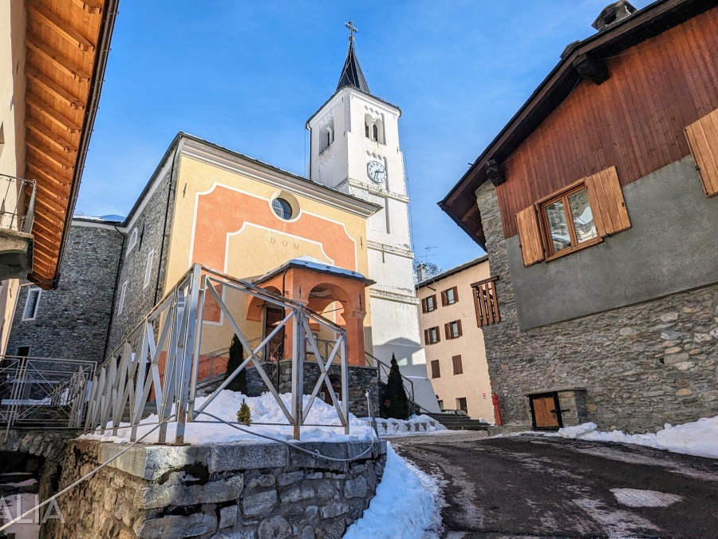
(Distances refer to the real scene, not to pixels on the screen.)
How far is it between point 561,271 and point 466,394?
17438 millimetres

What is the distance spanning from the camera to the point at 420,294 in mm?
29567

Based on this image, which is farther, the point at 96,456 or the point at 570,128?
the point at 570,128

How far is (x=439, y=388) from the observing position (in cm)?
2683

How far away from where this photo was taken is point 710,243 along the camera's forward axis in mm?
7197

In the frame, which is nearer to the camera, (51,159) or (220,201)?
(51,159)

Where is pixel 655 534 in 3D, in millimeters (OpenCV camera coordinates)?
(2238, 2012, 3480)

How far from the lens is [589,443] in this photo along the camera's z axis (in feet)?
24.1

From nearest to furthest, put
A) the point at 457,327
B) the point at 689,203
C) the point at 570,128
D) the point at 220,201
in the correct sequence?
the point at 689,203
the point at 570,128
the point at 220,201
the point at 457,327

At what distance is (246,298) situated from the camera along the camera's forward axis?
14.3 metres

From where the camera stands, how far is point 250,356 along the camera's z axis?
3.26 m

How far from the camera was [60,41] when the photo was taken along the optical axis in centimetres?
593

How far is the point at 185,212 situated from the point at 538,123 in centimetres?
1066

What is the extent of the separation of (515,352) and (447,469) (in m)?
5.00

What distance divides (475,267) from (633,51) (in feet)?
56.6

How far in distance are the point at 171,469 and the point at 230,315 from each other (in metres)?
1.19

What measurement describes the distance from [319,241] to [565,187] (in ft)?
33.4

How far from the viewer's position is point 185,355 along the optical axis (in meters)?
2.81

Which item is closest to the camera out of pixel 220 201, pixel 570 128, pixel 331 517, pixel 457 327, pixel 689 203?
pixel 331 517

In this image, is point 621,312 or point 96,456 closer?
point 96,456

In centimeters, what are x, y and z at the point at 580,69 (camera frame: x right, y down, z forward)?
(441, -401, 909)

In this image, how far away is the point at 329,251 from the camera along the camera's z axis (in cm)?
1783

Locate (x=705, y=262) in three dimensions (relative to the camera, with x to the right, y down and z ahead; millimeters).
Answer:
(5395, -112, 7221)
